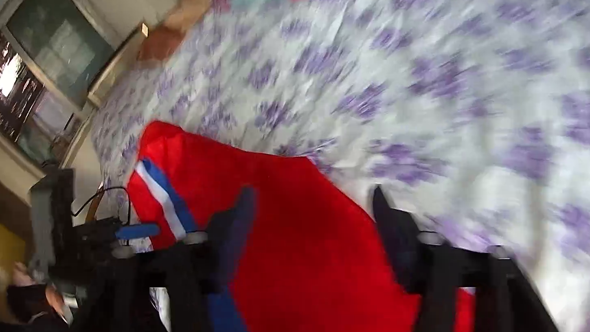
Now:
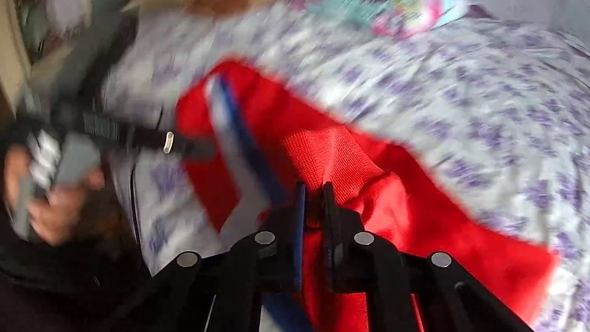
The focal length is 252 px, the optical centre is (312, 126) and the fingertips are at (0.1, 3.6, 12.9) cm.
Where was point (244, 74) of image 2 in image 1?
[162, 135]
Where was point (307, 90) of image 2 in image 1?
[221, 119]
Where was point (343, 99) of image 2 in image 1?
[257, 111]
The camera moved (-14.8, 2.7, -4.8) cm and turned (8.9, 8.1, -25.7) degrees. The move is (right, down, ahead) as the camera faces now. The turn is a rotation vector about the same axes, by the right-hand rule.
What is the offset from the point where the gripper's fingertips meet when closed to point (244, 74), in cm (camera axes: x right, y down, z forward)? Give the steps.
Same point in image 1: (162, 135)
Lens distortion: too large to triangulate
Depth ≈ 29.5 cm
Right of the camera ≈ -8.4 cm
Down from the camera ≈ -6.3 cm
From the fingertips = (right, down, depth) - fingertips = (-8.4, -6.3, 29.5) - (0.1, 3.6, 12.9) = (-8.5, -9.9, 16.6) cm
Would closing now pinch that exact spot? no
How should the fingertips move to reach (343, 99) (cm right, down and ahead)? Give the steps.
Same point in image 1: (257, 111)
Lens distortion: small
With the camera's turn undone = (257, 111) rotated by (-8.9, -8.1, 25.7) degrees = (224, 118)
Disparity in x = 224 - 343 = -119 px
Pixels from centre = 224 - 312 = -88 px
Depth = (focal length * move right - pixels from centre * move ahead) / disparity = (252 * (-14.8) - (-88) * (-4.8)) / (-119) = (-3729.6 - 422.4) / (-119) = -4152 / (-119) = 34.9 cm
Right of the camera = (x - centre x) * depth / focal length = (343 - 312) * 34.9 / 252 = 4.3 cm
Down from the camera = (y - centre y) * depth / focal length = (99 - 126) * 34.9 / 252 = -3.7 cm
From the fingertips = (right, down, depth) - fingertips = (4.3, -3.7, 34.9) - (0.1, 3.6, 12.9) = (4.2, -7.3, 22.0) cm
Would closing now pinch that exact spot? no
